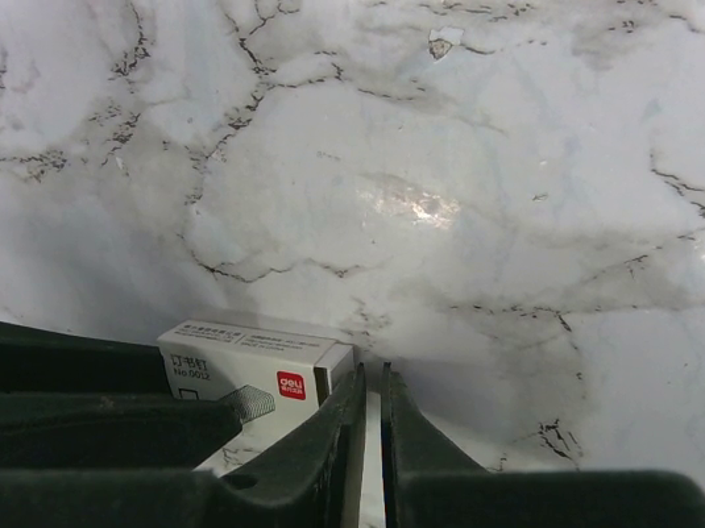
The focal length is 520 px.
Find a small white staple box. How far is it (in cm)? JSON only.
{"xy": [277, 377], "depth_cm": 14.7}
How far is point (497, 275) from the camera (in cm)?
12.6
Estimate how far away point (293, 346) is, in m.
0.15
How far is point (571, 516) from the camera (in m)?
0.03
